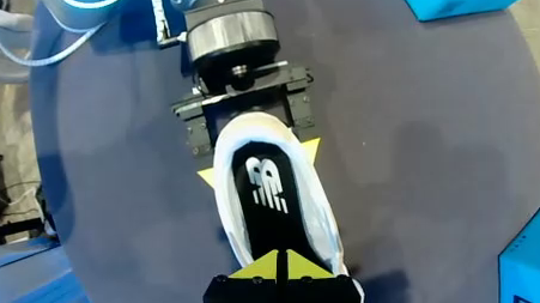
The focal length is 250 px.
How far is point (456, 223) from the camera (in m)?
0.290
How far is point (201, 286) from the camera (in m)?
0.274
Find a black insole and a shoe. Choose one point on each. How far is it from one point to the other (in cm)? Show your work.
Black insole: pixel (265, 182), depth ≈ 24.2 cm
Shoe: pixel (273, 205), depth ≈ 24.2 cm
Gap across the image ≈ 2.4 cm
Depth gap = 24.2 - 24.2 = 0.0 cm
Total distance = sqrt(gap across the image^2 + depth gap^2) = sqrt(2.4^2 + 0.0^2) = 2.4 cm
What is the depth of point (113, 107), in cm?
27.5
